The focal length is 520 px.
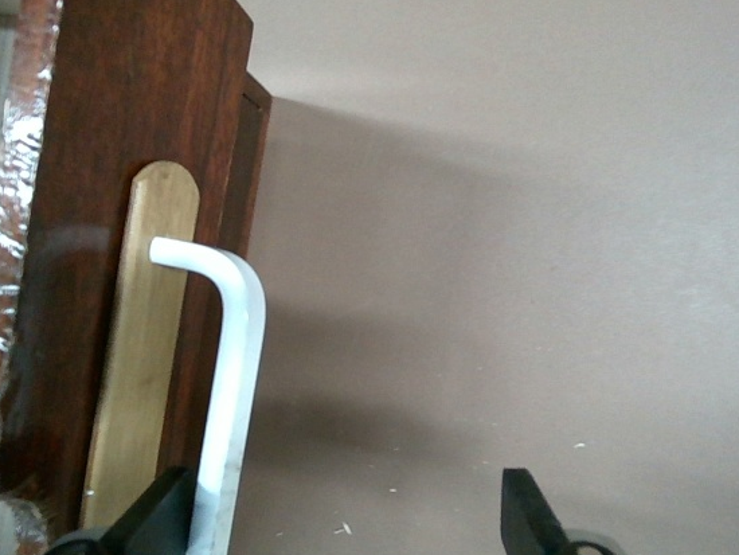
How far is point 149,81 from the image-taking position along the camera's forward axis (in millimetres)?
151

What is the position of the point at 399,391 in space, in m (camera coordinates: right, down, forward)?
(0.016, 0.062, 0.278)

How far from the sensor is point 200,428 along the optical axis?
0.190 m

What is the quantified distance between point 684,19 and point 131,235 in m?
0.270

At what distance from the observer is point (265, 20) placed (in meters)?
0.303

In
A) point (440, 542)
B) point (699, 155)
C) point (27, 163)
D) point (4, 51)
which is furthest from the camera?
point (4, 51)

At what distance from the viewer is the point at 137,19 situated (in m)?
0.144

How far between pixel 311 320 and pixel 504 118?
14.9cm

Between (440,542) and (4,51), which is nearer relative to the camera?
(440,542)

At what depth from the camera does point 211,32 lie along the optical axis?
17.6 cm

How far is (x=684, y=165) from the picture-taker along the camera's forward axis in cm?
25.1

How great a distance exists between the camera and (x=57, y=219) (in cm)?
12.7

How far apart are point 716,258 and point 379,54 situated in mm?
201

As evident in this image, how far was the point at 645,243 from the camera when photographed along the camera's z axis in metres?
0.253

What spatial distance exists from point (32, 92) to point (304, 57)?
197 millimetres

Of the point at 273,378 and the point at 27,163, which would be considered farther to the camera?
the point at 273,378

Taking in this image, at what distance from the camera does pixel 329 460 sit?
0.285 metres

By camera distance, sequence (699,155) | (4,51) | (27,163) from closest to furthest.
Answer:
(27,163)
(699,155)
(4,51)

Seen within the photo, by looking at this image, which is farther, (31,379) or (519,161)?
(519,161)

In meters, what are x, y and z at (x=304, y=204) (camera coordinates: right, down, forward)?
(-0.036, -0.040, 0.294)

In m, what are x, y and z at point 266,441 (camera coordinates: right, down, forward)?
(-0.058, 0.093, 0.294)

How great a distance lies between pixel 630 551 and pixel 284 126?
0.289 metres

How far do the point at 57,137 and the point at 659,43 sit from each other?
0.265m
